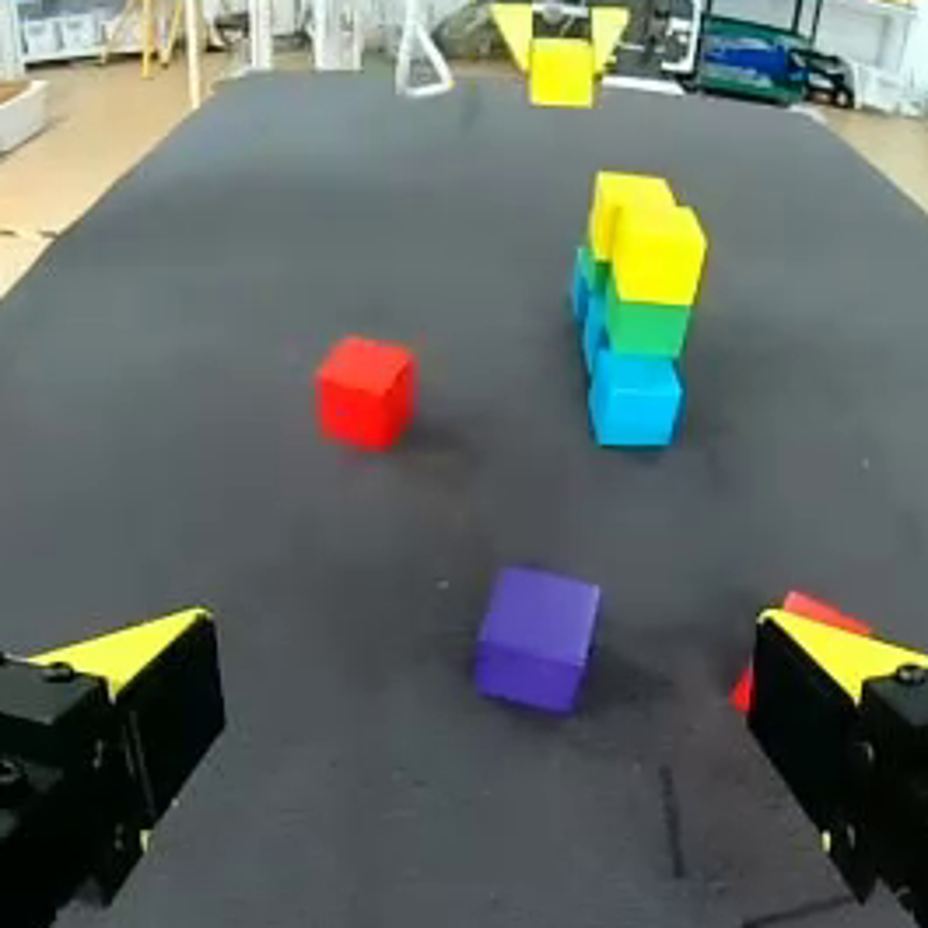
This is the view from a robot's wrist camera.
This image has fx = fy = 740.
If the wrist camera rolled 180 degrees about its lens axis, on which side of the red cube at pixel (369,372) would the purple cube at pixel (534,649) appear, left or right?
Left
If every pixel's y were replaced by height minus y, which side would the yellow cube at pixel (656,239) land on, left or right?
Right
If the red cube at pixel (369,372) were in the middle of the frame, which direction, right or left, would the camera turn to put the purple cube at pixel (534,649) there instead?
Right
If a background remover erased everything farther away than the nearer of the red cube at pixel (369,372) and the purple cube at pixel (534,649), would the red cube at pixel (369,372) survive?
No
